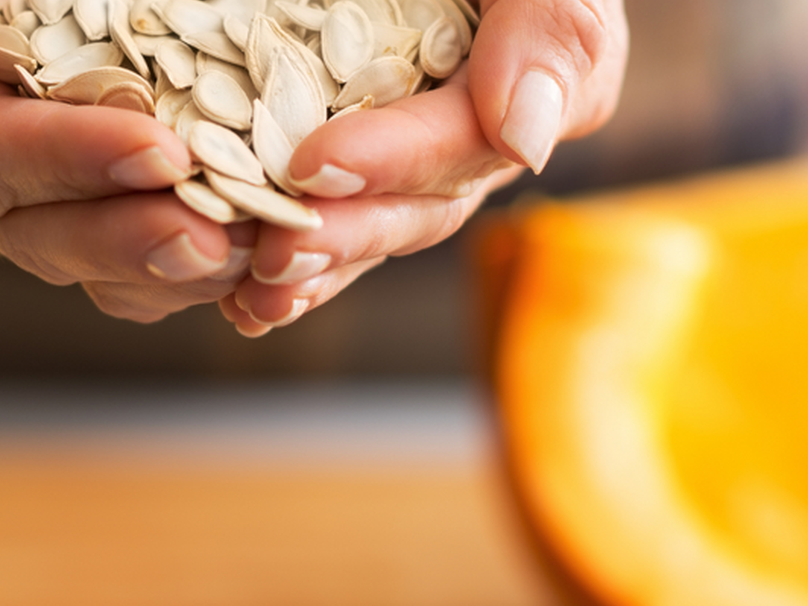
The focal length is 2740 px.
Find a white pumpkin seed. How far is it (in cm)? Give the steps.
Location: (265, 202)
Endpoints: (205, 178), (322, 227)
Size in pixels = √((322 - 205)² + (227 - 178)²) = 127 px
Physical size ≈ 2.0 cm
Depth = focal length × physical size / size in pixels = 2740 × 2.0 / 127 = 43.1 cm
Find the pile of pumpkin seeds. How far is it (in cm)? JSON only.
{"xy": [227, 28], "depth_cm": 49.2}
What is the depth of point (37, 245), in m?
0.439
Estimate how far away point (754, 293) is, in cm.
65.3
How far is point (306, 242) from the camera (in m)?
0.425
